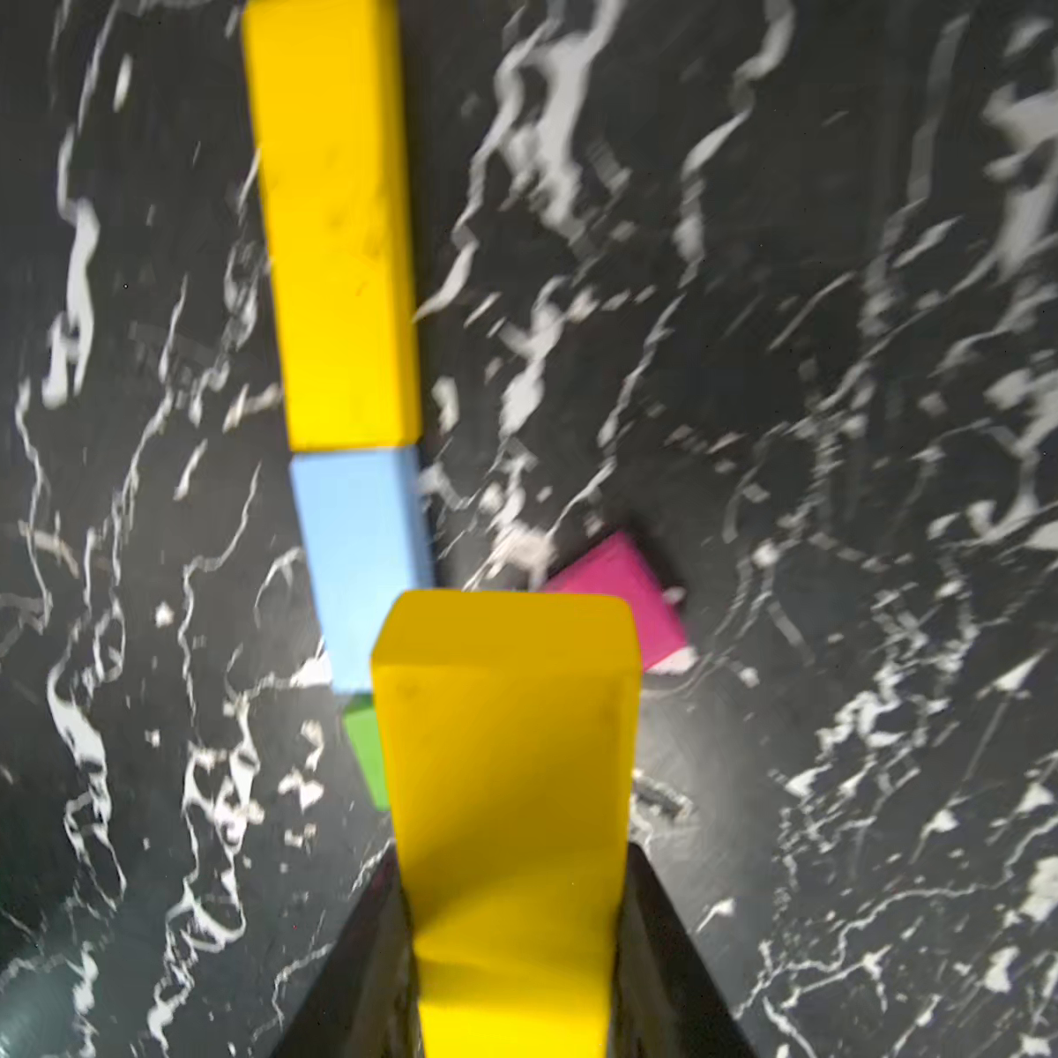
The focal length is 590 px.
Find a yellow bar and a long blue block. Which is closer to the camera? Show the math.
Yellow bar: pixel (319, 46), depth: about 12.6 cm
Long blue block: pixel (354, 490), depth: about 14.7 cm
Comparison: 12.6 < 14.7
Closer: yellow bar
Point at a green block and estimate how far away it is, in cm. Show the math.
Location: (361, 736)
Opposite edges: (354, 696), (381, 810)
Apparent span = sqrt((381 - 354)^2 + (810 - 696)^2) = 117 px
Actual span: about 3.2 cm
Depth = focal length * actual span / apparent span = 590 * 3.2 / 117 = 16.1 cm
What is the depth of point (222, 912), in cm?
20.8
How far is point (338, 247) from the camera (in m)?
0.135
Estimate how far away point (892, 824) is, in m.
0.158
